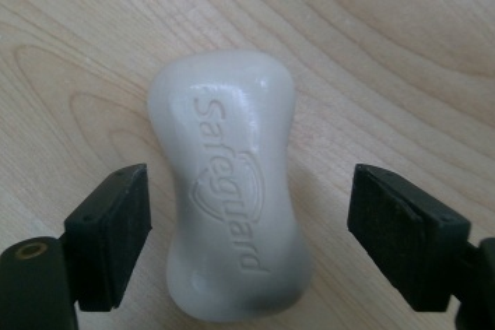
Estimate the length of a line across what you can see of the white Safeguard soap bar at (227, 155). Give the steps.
Real size: about 8.7 cm
Edge pixels: (216, 53), (245, 318)
Size in the image = sqrt((245 - 216)^2 + (318 - 53)^2) = 267 px
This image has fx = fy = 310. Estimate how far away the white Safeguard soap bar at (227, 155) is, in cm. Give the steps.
Distance = focal length * real size / size in the image = 310 * 8.7 / 267 = 10.1 cm
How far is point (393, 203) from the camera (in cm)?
7.6
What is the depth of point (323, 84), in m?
0.125
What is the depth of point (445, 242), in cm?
6.4
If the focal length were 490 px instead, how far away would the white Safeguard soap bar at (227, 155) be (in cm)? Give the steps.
Distance = focal length * real size / size in the image = 490 * 8.7 / 267 = 16.0 cm
